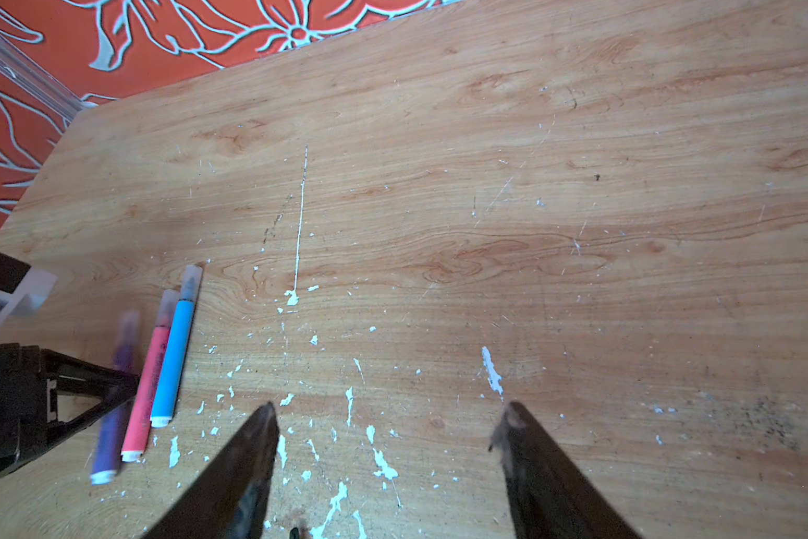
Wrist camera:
**Question:** If the gripper closed right now aiming at the blue pen at (166, 395), on which side of the blue pen at (166, 395), from the camera's view, would the gripper close, right or left?
**Answer:** right

**Question:** Sorting the blue pen at (166, 395) and the translucent pen cap at (169, 299) by pixel row counted from the top, largest first, which ends up first in the list: the translucent pen cap at (169, 299) or the blue pen at (166, 395)?
**Answer:** the blue pen

**Question:** Which direction of camera yaw, left or right, would take the pink pen at (135, 443) farther from the middle of the image?
**Answer:** right

